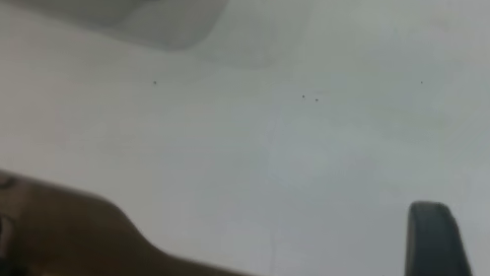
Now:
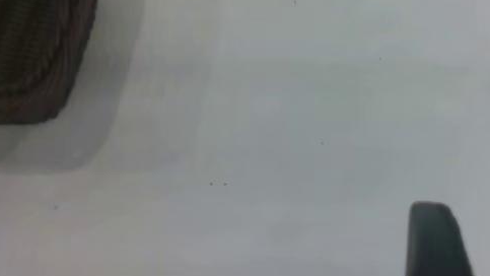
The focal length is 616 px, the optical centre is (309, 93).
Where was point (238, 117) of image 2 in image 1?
[344, 34]
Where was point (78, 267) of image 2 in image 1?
[167, 142]
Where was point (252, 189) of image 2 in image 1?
[342, 109]
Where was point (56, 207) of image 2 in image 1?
[156, 82]
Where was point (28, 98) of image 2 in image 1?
out of view
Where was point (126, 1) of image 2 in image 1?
out of view
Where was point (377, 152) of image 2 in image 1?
[478, 102]
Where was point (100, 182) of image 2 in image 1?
[201, 68]
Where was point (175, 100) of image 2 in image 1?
[285, 4]
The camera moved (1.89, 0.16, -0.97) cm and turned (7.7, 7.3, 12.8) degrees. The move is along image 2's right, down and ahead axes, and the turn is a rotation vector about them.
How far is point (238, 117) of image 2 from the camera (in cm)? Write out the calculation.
Match in image 1: (344, 34)
Lens distortion: small
Corrected for the turn = (344, 34) rotated by (-7.7, -7.3, -12.8) degrees = (261, 119)
Parallax in x = 261 - 238 = 23 px
Pixels from centre = 261 - 309 = -48 px
Depth = (focal length * move right - pixels from centre * move ahead) / parallax = (616 * 1.89 - (-48) * (-0.97)) / 23 = (1164.24 - 46.56) / 23 = 1117.68 / 23 = 48.6 cm
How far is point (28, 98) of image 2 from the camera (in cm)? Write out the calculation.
Match in image 1: out of view, so can't triangulate
Depth: about 37.5 cm
